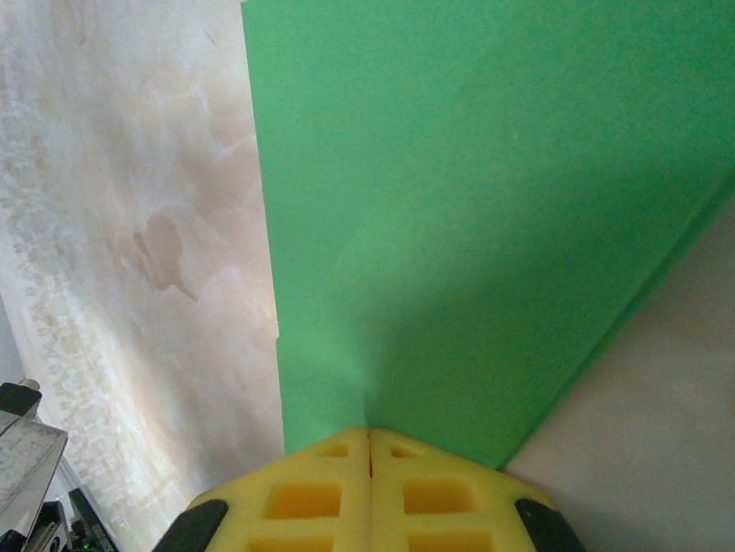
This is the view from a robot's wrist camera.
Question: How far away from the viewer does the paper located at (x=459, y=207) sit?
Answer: 0.065m

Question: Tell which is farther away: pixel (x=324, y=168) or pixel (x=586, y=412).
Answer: pixel (x=324, y=168)

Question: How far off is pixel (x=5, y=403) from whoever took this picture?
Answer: 0.094m

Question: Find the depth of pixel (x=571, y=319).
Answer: 0.058m

